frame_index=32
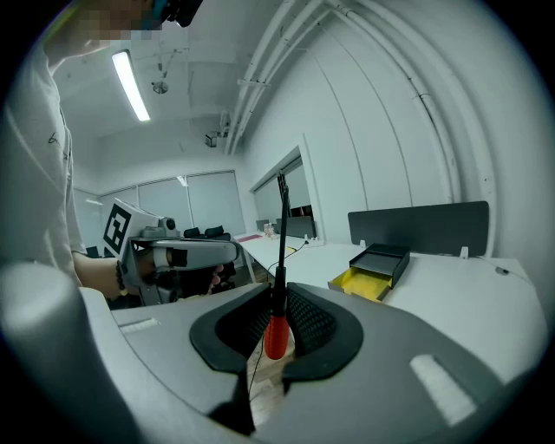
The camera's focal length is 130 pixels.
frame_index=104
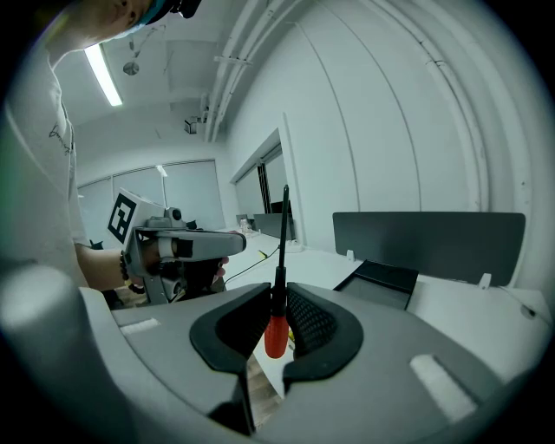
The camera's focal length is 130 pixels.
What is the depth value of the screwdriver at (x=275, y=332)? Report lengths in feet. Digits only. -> 0.3
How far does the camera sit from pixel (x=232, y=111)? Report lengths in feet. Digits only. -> 6.7
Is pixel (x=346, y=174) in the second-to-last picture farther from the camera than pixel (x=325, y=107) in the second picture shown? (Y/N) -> Y.
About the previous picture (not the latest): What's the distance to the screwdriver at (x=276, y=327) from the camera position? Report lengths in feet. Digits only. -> 0.3
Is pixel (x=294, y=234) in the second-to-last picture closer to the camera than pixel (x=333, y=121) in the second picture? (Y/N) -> N.
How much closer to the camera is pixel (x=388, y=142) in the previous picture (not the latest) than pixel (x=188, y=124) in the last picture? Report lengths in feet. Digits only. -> 5.0
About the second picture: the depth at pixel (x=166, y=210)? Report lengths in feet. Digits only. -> 0.5
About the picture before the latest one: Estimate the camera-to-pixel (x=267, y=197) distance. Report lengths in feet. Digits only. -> 8.6
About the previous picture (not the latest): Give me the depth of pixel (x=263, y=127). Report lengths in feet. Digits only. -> 6.4
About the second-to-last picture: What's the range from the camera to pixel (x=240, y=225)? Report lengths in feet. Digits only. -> 10.2
